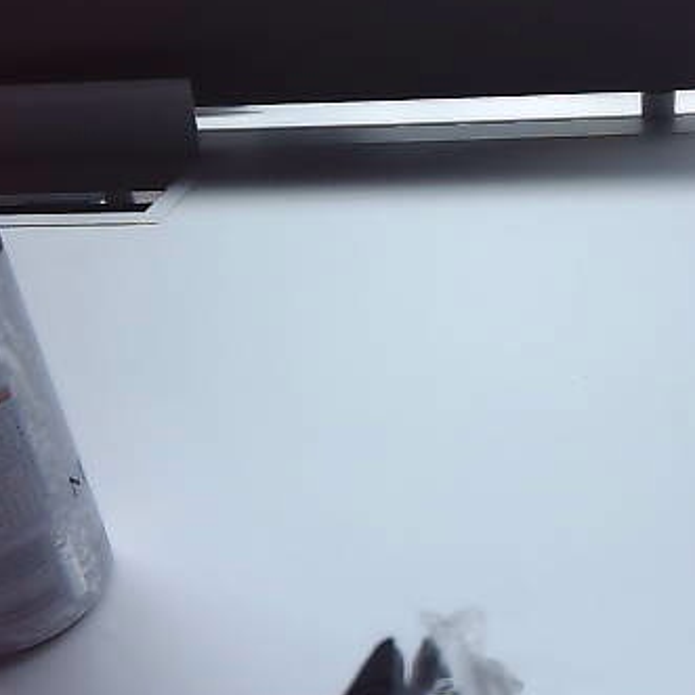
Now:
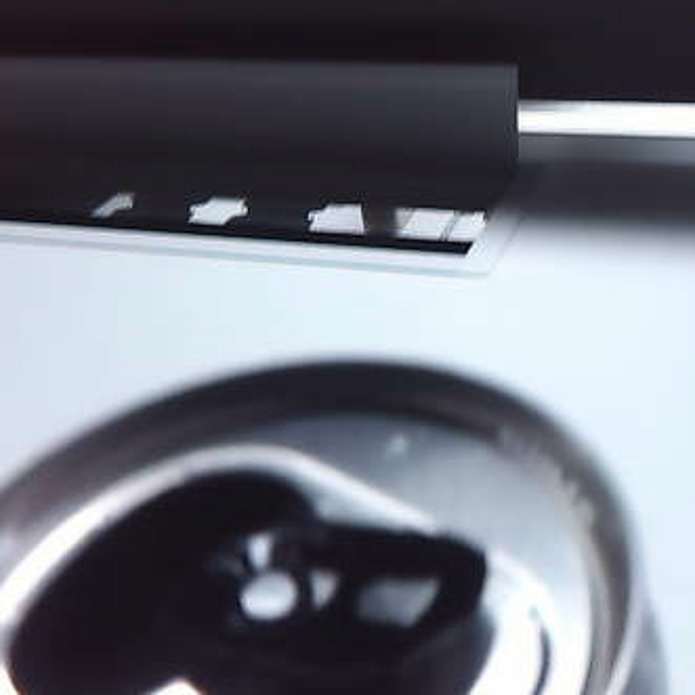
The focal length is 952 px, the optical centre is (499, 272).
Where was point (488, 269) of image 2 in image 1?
[159, 220]
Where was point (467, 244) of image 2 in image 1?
[146, 205]
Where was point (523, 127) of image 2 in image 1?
[203, 125]
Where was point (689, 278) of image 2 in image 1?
[293, 214]
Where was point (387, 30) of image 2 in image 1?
[91, 60]
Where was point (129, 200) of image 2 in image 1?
out of view
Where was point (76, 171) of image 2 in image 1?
out of view
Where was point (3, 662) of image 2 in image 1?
out of view
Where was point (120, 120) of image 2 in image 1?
out of view
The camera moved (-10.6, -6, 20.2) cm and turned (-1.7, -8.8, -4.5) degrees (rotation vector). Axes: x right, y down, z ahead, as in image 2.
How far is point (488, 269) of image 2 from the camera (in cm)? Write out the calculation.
Same point in image 1: (159, 220)
Lens distortion: small
With the camera's turn undone = (159, 220) rotated by (1.7, 8.8, 4.5) degrees = (322, 174)
Disparity in x = 322 - 488 = -166 px
Pixels from centre = 322 - 499 = -177 px
Depth = (focal length * move right - pixels from centre * move ahead) / disparity = (952 * (-10.6) - (-177) * 20.2) / (-166) = (-10091.2 - (-3575.4)) / (-166) = -6515.8 / (-166) = 39.3 cm
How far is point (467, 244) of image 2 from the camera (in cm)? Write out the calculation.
Same point in image 1: (146, 205)
Lens distortion: small
With the camera's turn undone = (146, 205) rotated by (1.7, 8.8, 4.5) degrees = (311, 159)
Disparity in x = 311 - 467 = -156 px
Pixels from centre = 311 - 499 = -188 px
Depth = (focal length * move right - pixels from centre * move ahead) / disparity = (952 * (-10.6) - (-188) * 20.2) / (-156) = (-10091.2 - (-3797.6)) / (-156) = -6293.6 / (-156) = 40.3 cm
